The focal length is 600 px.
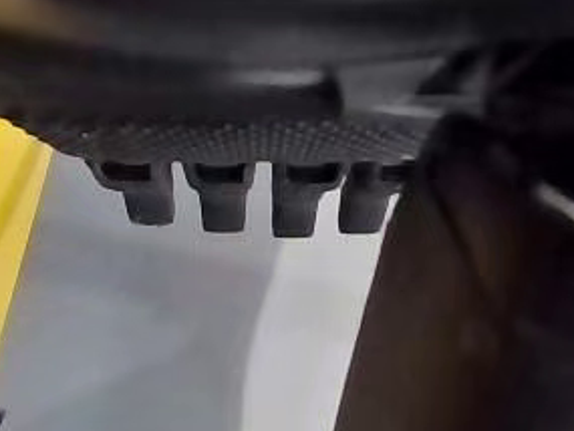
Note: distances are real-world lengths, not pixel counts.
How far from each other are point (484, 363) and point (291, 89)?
3.2 centimetres

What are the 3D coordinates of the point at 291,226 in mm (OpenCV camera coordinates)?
(1, 3, 151)

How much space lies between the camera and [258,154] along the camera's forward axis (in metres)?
0.09

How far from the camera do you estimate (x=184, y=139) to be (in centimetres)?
7.8

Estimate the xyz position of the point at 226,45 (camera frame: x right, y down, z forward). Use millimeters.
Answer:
(-5, -15, 57)

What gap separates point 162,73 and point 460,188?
1.17 inches

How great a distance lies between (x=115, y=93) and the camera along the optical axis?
0.209ft

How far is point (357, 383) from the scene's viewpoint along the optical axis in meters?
0.07

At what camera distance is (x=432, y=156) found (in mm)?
63

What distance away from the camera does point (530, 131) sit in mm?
57

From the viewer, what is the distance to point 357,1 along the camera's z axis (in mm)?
53

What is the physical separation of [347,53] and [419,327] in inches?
1.01

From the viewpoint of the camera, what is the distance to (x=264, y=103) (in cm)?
6.5

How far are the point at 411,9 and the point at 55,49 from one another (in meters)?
0.03

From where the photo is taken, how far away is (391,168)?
102 mm

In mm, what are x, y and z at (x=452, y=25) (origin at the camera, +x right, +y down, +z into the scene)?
(14, -15, 55)
